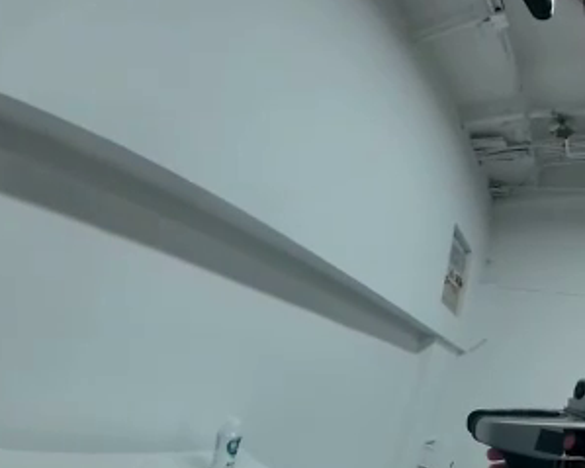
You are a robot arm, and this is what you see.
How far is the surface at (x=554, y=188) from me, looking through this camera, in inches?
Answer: roughly 92.3 in
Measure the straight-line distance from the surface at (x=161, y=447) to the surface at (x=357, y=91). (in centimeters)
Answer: roughly 152.5 cm
